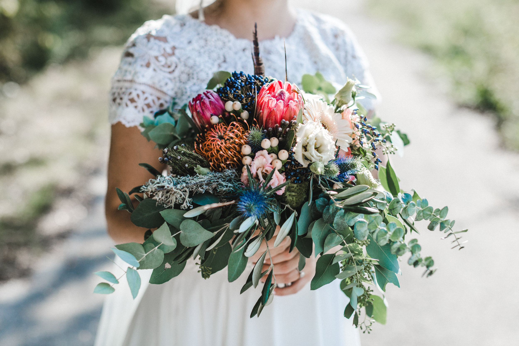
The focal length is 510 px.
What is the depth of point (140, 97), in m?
0.927
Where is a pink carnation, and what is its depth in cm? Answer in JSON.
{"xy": [264, 170], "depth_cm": 69.9}
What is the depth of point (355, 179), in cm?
72.1
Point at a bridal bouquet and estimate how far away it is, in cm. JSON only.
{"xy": [278, 187], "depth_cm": 67.0}
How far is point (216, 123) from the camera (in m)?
0.751
